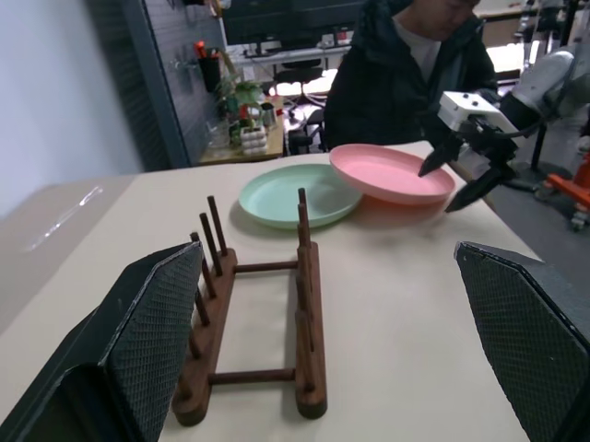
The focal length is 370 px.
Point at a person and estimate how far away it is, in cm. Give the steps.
Pixel: (406, 63)
Opposite edges: (336, 74), (494, 72)
Size in the image = √((494 - 336)² + (74 - 72)²) = 158 px
Real size ≈ 42.4 cm
Depth = focal length · real size / size in the image = 370 · 42.4 / 158 = 99.3 cm
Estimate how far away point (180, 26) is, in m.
1.17
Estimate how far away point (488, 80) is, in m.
0.97
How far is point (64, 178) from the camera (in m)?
0.81
